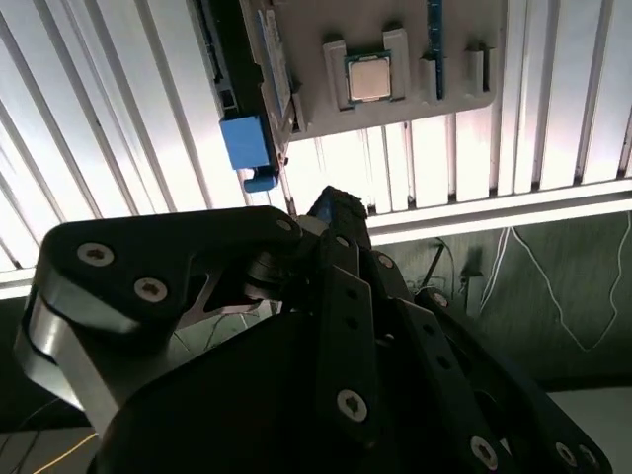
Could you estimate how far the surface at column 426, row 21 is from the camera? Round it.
About 30 centimeters.

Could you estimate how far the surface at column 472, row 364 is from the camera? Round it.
About 10 centimeters.

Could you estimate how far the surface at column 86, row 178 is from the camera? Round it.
About 38 centimeters.

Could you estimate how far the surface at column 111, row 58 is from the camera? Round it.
About 33 centimeters.

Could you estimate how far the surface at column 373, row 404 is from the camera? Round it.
About 7 centimeters.

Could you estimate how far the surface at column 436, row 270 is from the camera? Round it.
About 144 centimeters.

